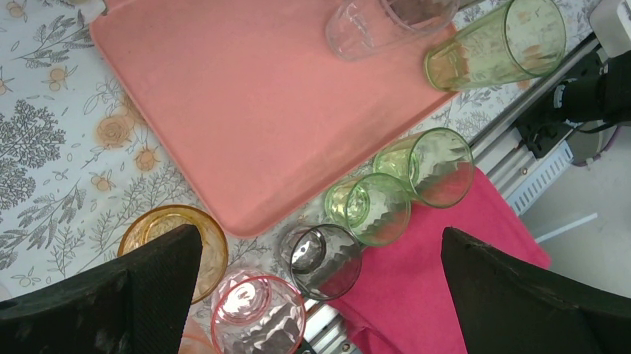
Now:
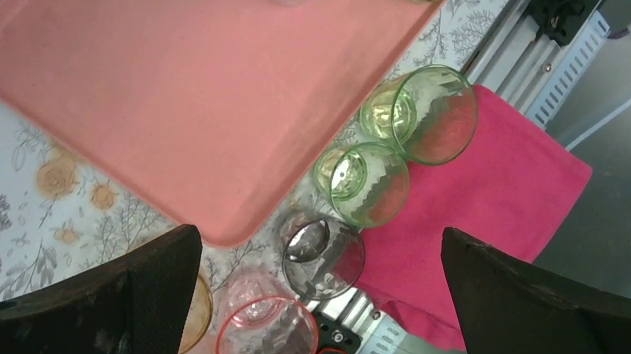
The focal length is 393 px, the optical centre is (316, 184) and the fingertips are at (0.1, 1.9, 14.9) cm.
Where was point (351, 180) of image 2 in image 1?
[354, 213]
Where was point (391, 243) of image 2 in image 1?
[379, 274]
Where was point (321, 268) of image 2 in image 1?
[313, 281]
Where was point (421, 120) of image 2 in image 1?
[422, 179]
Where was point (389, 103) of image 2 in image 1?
[403, 153]
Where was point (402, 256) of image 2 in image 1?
[385, 288]
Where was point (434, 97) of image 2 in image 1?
[438, 161]
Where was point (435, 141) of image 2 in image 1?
[433, 194]
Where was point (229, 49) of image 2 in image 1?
[288, 76]
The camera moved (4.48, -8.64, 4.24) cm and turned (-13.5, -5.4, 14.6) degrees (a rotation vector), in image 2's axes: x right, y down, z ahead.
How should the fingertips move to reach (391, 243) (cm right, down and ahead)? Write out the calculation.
In image 1: (379, 274)
Lens distortion: small
Without the rotation = (379, 274) rotated by (13.5, 5.4, -14.6) degrees = (425, 158)
Shift in y = 158 − 243 = -85 px
Pixels from centre = 158 − 184 = -26 px
Depth = (focal length × move down − pixels from centre × move ahead) / shift = (393 × (-8.64) − (-26) × 4.24) / (-85) = (-3395.52 − (-110.24)) / (-85) = -3285.28 / (-85) = 38.7 cm
Right of the camera = (x − centre x) × depth / focal length = (391 − 316) × 38.7 / 393 = 7.4 cm
Down from the camera = (y − centre y) × depth / focal length = (243 − 184) × 38.7 / 393 = 5.8 cm
From the fingertips = (right, down, depth) − fingertips = (7.4, 5.8, 38.7) − (0.1, 1.9, 14.9) = (7.3, 3.9, 23.8) cm
Between the fingers? no
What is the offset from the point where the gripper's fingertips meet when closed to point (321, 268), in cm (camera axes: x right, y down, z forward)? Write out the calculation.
In image 1: (313, 281)
Lens distortion: small
Without the rotation = (313, 281) rotated by (13.5, 5.4, -14.6) degrees = (362, 181)
Shift in y = 181 − 268 = -87 px
Pixels from centre = 181 − 184 = -3 px
Depth = (focal length × move down − pixels from centre × move ahead) / shift = (393 × (-8.64) − (-3) × 4.24) / (-87) = (-3395.52 − (-12.72)) / (-87) = -3382.8 / (-87) = 38.9 cm
Right of the camera = (x − centre x) × depth / focal length = (321 − 316) × 38.9 / 393 = 0.5 cm
Down from the camera = (y − centre y) × depth / focal length = (268 − 184) × 38.9 / 393 = 8.3 cm
From the fingertips = (right, down, depth) − fingertips = (0.5, 8.3, 38.9) − (0.1, 1.9, 14.9) = (0.4, 6.4, 24.0) cm
Between the fingers? no
